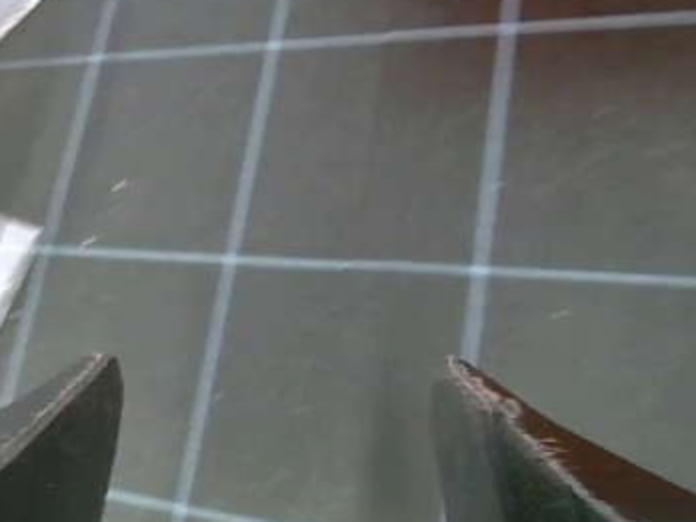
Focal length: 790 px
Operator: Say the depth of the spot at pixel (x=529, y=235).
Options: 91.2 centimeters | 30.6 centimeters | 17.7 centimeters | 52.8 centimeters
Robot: 30.6 centimeters
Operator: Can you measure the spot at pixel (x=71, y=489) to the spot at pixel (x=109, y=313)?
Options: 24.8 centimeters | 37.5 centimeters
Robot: 24.8 centimeters
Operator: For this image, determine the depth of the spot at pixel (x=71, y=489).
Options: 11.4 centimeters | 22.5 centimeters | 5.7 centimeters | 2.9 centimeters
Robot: 11.4 centimeters
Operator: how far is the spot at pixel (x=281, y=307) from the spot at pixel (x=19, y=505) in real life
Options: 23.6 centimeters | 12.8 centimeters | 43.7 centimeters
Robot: 23.6 centimeters
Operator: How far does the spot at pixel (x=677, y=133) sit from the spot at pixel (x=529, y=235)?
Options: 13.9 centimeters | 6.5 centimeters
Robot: 6.5 centimeters
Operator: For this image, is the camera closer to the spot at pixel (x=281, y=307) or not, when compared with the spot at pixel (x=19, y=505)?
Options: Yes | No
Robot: No
